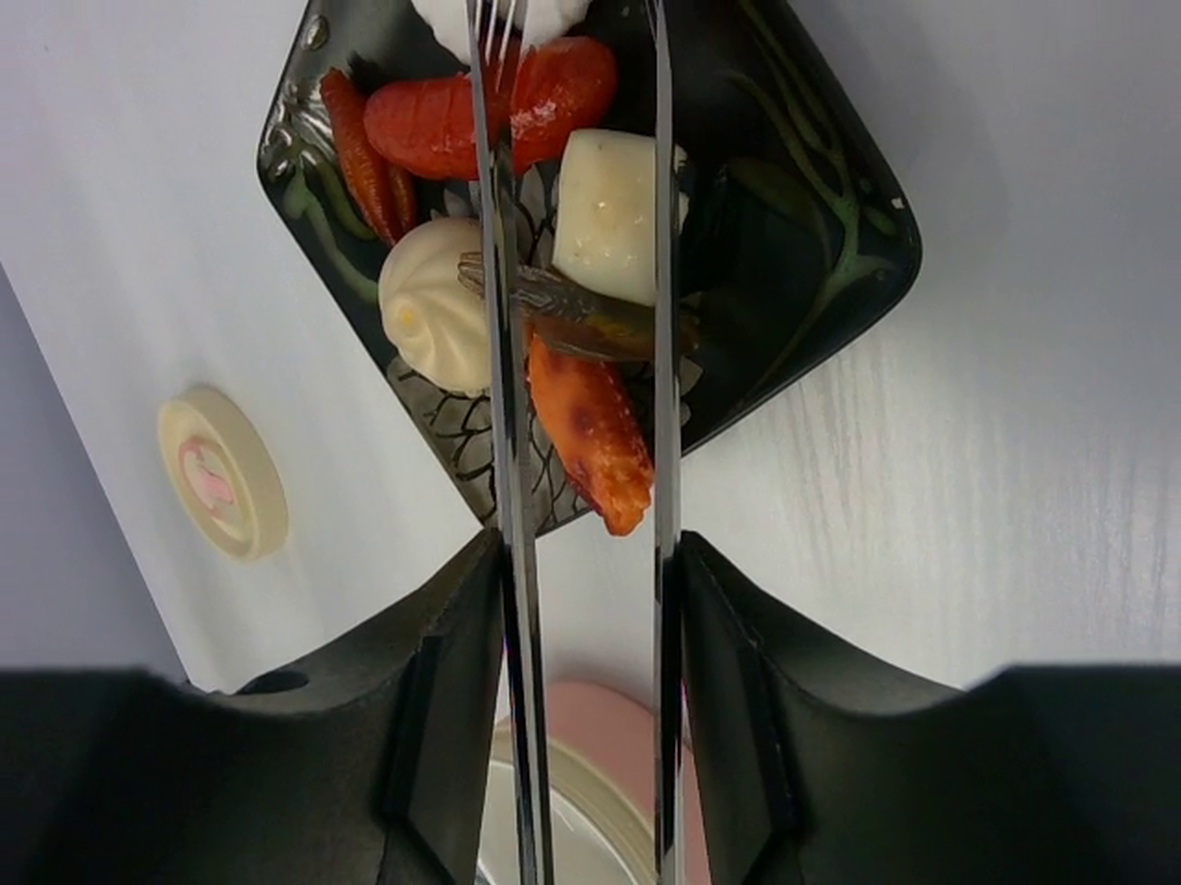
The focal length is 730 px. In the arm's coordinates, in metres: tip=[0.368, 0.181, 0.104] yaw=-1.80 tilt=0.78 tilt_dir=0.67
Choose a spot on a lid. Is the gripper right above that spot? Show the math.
Lid: at (224, 474)
Going straight down, the gripper lands at: (781, 415)
Error right in the image: about -0.346 m
Error up in the image: about -0.111 m
Image right, in the arm's axes = (cos(yaw), sin(yaw)) = (cos(-1.80), sin(-1.80)) = (-0.227, -0.974)
Image up, in the arm's axes = (-sin(yaw), cos(yaw)) = (0.974, -0.227)
Move = error right * image right + error up * image up = -0.346 * (-0.227, -0.974) + (-0.111) * (0.974, -0.227) = (-0.030, 0.362) m
New position = tip + move = (0.368, 0.181) + (-0.030, 0.362) = (0.338, 0.543) m
Length of the move = sqrt((-0.030)^2 + 0.362^2) = 0.363 m
Lined up (within 0.02 m)? 0.363 >= 0.02, so no
